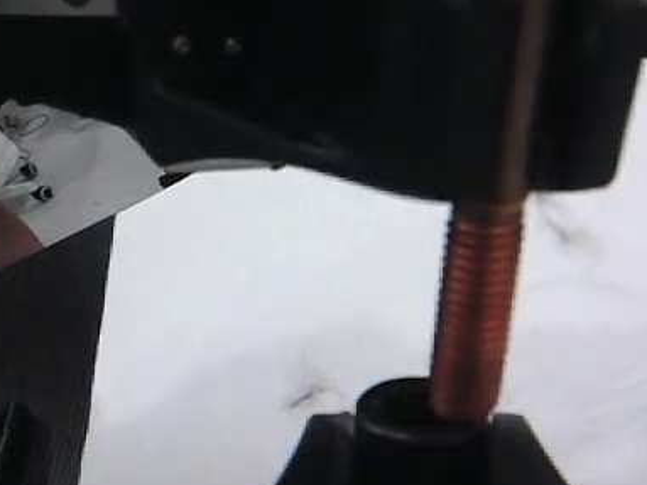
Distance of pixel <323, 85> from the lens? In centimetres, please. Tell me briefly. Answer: Pixel <323, 85> is at a depth of 10 cm.
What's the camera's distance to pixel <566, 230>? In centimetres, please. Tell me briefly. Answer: Looking through the camera, pixel <566, 230> is about 40 cm away.
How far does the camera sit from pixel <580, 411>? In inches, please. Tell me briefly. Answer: Pixel <580, 411> appears at a camera distance of 12 in.
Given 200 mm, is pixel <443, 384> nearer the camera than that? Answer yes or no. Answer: Yes.
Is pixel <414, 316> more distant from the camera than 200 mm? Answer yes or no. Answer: Yes.
